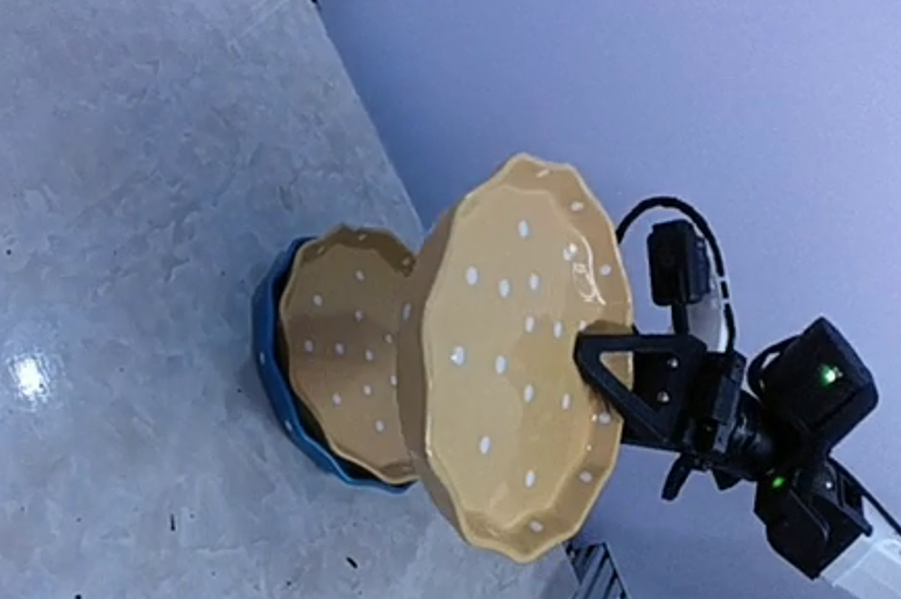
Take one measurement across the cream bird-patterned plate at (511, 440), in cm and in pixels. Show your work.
Real size ≈ 18.0 cm
Edges: (494, 548), (531, 157)
Apparent size = sqrt((531 - 494)^2 + (548 - 157)^2) = 393 px
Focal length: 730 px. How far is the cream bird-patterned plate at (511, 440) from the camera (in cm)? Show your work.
Depth = focal length * real size / apparent size = 730 * 18.0 / 393 = 33.4 cm
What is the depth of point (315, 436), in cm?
46.6
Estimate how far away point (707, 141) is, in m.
0.61
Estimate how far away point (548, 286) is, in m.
0.36
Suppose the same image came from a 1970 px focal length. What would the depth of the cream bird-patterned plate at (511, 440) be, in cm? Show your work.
Depth = focal length * real size / apparent size = 1970 * 18.0 / 393 = 90.2 cm
